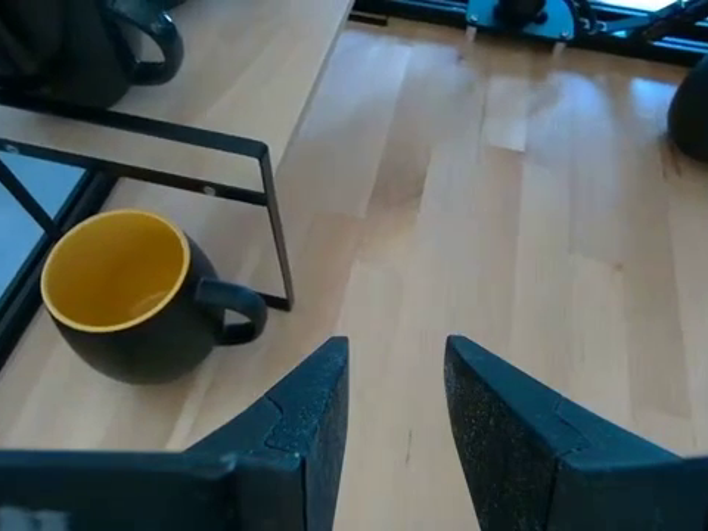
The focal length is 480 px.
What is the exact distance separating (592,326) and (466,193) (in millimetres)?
163

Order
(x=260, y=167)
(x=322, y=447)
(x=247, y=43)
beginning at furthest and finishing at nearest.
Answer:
1. (x=247, y=43)
2. (x=260, y=167)
3. (x=322, y=447)

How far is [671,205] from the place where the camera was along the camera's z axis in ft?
1.52

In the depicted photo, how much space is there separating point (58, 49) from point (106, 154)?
0.06 m

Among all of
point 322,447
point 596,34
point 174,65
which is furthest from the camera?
point 596,34

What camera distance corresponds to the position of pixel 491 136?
0.50 metres

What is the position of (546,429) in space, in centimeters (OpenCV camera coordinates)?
(2.6, 2.2, 6.4)

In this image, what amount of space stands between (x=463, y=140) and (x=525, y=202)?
0.09m

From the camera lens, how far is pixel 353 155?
0.48 m

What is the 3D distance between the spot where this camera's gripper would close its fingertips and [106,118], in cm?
21.9

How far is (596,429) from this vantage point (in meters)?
0.06

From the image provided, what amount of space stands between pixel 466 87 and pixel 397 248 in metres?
0.23

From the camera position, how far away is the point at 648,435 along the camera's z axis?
350mm

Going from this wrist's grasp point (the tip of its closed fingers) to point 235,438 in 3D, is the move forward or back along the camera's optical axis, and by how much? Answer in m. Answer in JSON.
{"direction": "back", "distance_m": 0.049}

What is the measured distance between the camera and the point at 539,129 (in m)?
0.51

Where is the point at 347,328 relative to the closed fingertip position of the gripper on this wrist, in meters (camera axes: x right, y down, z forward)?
(-0.015, 0.030, 0.276)

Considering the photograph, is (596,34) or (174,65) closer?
(174,65)

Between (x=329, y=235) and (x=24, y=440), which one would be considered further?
(x=329, y=235)

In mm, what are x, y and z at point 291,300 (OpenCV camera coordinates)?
(-50, 28, 380)

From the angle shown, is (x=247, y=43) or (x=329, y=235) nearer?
(x=247, y=43)

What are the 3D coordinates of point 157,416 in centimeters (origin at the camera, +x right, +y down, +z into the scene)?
(-14.3, 11.0, 34.3)

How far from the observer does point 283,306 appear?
0.39 meters

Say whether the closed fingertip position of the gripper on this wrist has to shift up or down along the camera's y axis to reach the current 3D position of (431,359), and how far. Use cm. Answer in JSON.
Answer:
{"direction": "down", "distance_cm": 5.3}

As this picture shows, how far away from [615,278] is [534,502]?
1.348 ft

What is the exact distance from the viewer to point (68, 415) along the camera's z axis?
0.34 metres

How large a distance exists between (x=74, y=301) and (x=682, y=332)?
460 millimetres

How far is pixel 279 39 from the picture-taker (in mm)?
335
